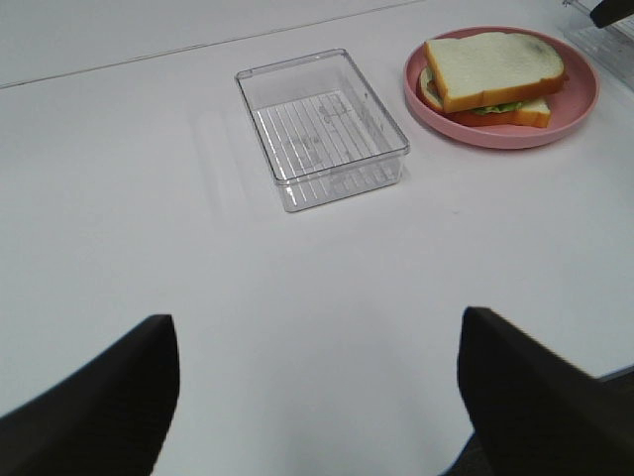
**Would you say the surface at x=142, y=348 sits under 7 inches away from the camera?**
Yes.

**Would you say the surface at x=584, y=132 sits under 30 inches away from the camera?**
Yes.

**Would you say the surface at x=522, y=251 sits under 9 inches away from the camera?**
No.

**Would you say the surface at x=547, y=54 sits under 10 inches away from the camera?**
No.

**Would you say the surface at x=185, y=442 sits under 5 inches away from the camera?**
No.

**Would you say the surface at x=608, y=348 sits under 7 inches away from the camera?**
No.

